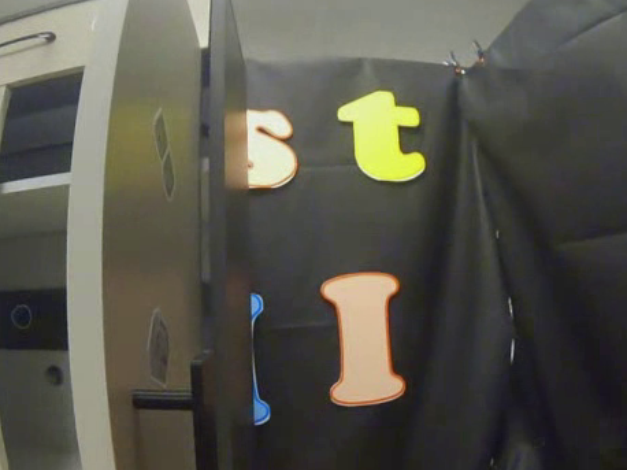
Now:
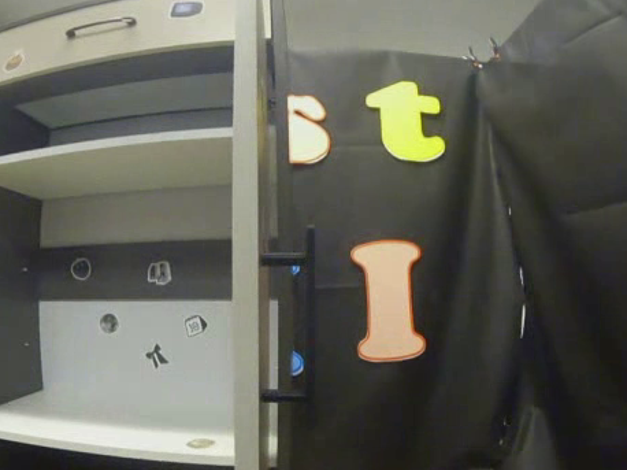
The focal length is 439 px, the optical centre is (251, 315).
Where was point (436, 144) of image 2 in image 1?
[414, 162]
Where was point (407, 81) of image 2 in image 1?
[383, 91]
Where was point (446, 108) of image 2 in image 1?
[426, 121]
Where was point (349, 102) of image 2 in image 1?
[319, 116]
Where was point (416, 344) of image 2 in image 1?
[395, 386]
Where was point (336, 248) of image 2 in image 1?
[304, 282]
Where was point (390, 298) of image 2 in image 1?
[366, 336]
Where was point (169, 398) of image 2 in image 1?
hidden
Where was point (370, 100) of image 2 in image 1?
[342, 113]
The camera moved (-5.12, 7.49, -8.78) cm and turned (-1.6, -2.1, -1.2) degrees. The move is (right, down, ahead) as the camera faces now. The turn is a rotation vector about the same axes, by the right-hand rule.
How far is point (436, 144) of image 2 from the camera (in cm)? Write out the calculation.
Match in image 1: (414, 162)
Lens distortion: too large to triangulate
Depth ~ 100.6 cm
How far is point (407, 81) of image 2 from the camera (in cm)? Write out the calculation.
Match in image 1: (383, 91)
Lens distortion: too large to triangulate
Depth ~ 102.7 cm
